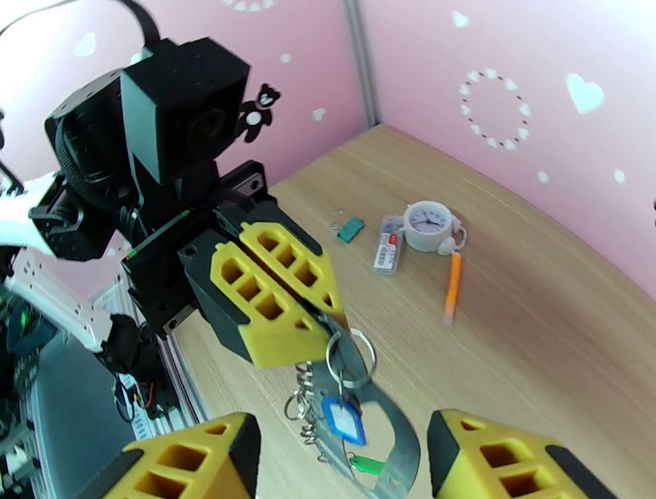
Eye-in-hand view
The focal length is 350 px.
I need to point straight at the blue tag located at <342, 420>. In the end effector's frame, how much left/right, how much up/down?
1 millimetre to the left / 57 millimetres down

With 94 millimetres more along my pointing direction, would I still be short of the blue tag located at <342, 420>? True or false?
False

